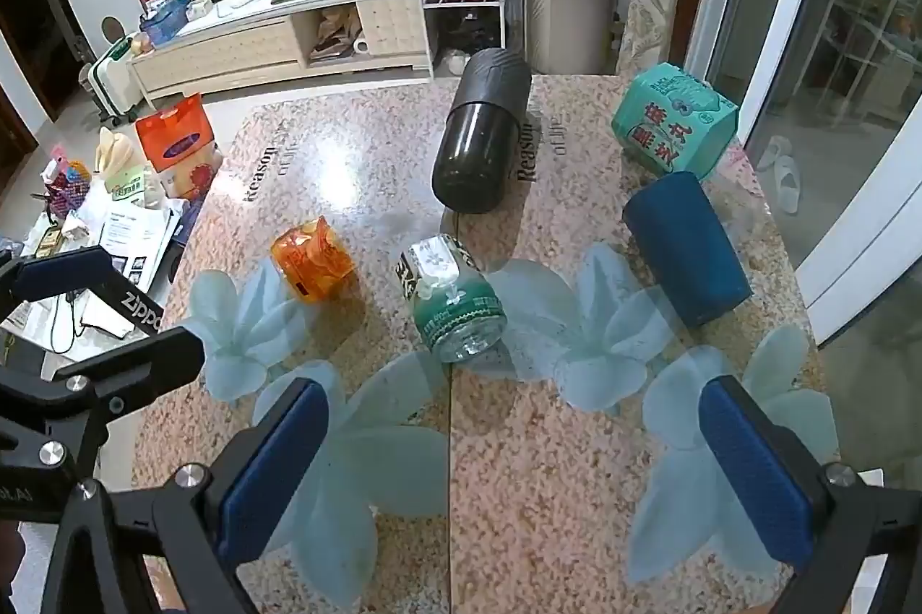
Input: Which is it in the photo: is the green tissue pack @ 675,120 to the left or to the right of the black cylinder flask @ 482,139?
A. left B. right
Output: B. right
Input: Judging by the image, which way, down or up, should the black cylinder flask @ 482,139 go to reach the green-white packet @ 451,297?
A. down B. up
Output: A. down
Input: in this photo, which way does the black cylinder flask @ 482,139 have to slide to end up at the orange packet @ 312,259: right or left?
A. right B. left
Output: B. left
Input: Is the black cylinder flask @ 482,139 less than 30 millimetres in width?
A. No B. Yes
Output: A. No
Input: If the green-white packet @ 451,297 were picked up and set down at the orange packet @ 312,259, which way would it have moved across the image: left or right?
A. left B. right
Output: A. left
Input: Where is the black cylinder flask @ 482,139 vertically in the frame compared to the orange packet @ 312,259, up or down?
A. up B. down
Output: A. up
Input: Compared to the green tissue pack @ 675,120, is the orange packet @ 312,259 down or up on screen?
A. down B. up
Output: A. down
